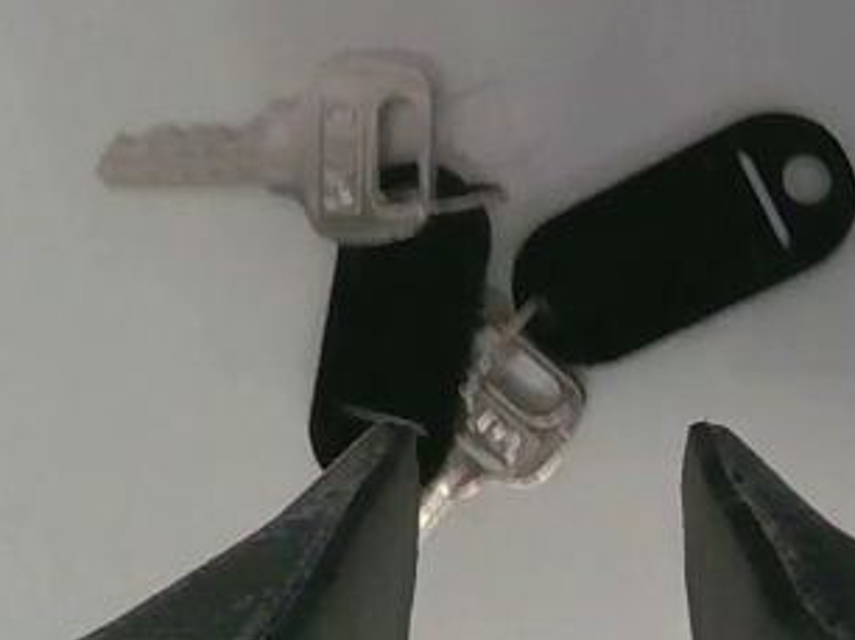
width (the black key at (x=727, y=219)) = 0.021 m
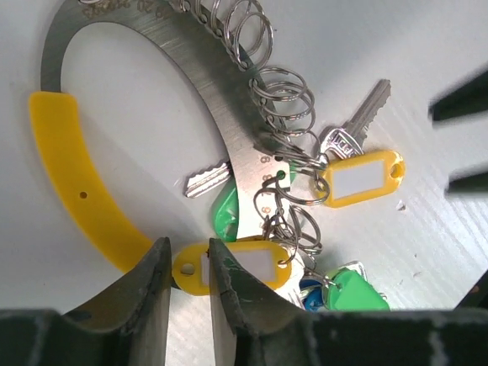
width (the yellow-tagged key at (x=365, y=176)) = 0.021 m
